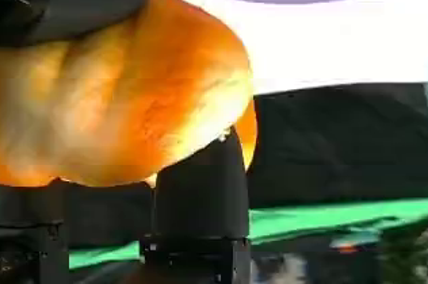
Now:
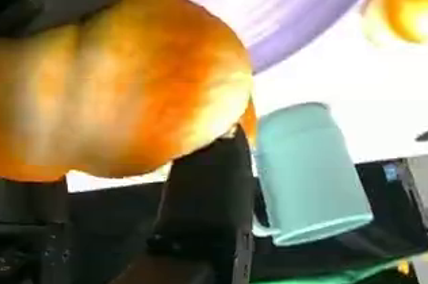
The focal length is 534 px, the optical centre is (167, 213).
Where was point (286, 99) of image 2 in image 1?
out of view
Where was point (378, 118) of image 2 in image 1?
out of view
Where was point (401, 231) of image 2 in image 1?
out of view
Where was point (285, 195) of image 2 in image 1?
out of view
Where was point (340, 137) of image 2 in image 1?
out of view
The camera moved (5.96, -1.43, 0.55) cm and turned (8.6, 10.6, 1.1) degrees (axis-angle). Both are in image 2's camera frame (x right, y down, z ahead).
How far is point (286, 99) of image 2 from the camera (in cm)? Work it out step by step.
Same point in image 1: out of view, so can't triangulate
Estimated depth ≈ 39.3 cm
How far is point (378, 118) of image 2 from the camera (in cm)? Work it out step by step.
Same point in image 1: out of view, so can't triangulate
Estimated depth ≈ 48.3 cm
